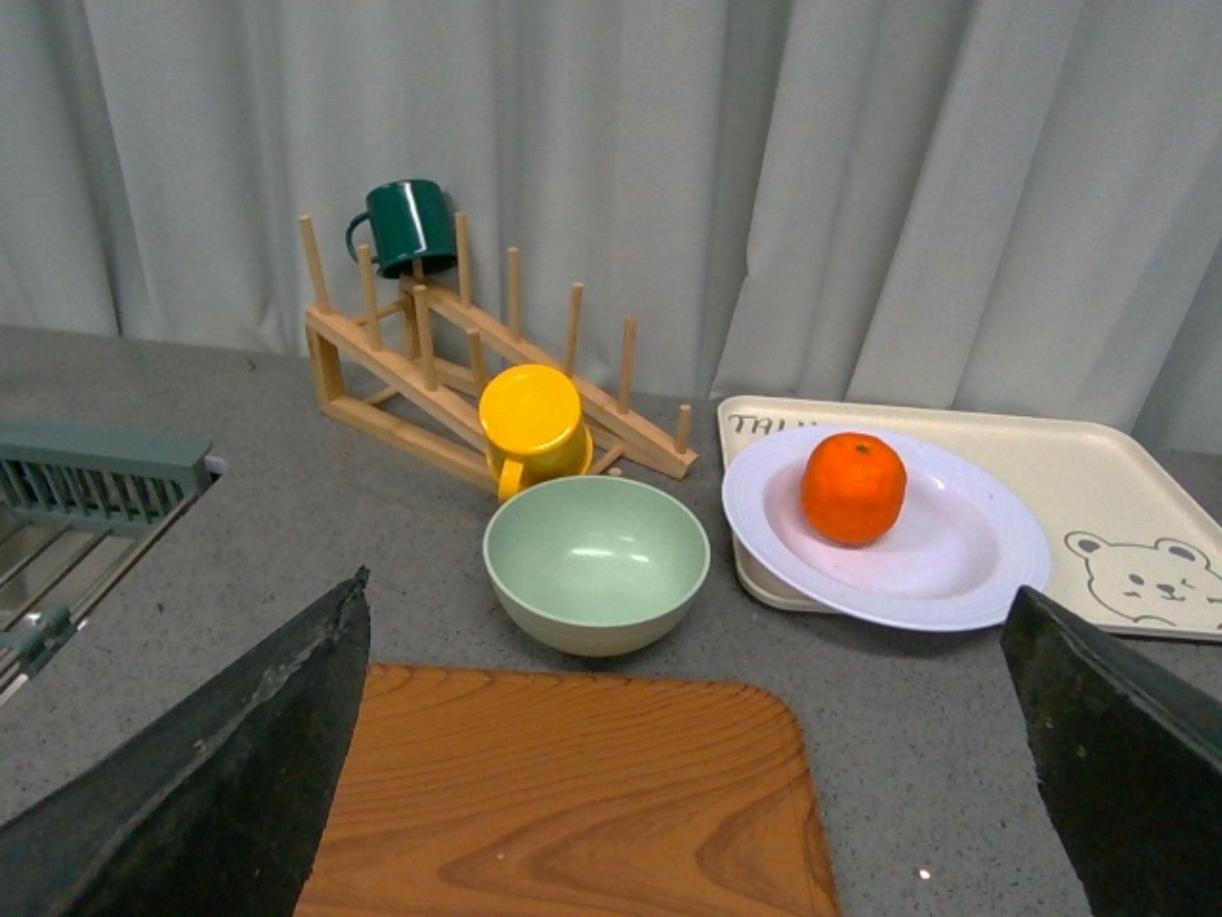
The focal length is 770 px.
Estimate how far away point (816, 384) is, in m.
0.737
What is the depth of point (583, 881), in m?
0.341
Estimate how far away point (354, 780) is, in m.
0.375
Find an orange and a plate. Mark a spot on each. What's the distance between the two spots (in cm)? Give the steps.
Orange: at (854, 482), depth: about 52.5 cm
Plate: at (965, 543), depth: about 57.3 cm
Gap across the image: about 11.0 cm
Depth gap = 57.3 - 52.5 = 4.8 cm
Total distance = sqrt(gap across the image^2 + depth gap^2) = sqrt(11.0^2 + 4.8^2) = 12.0 cm
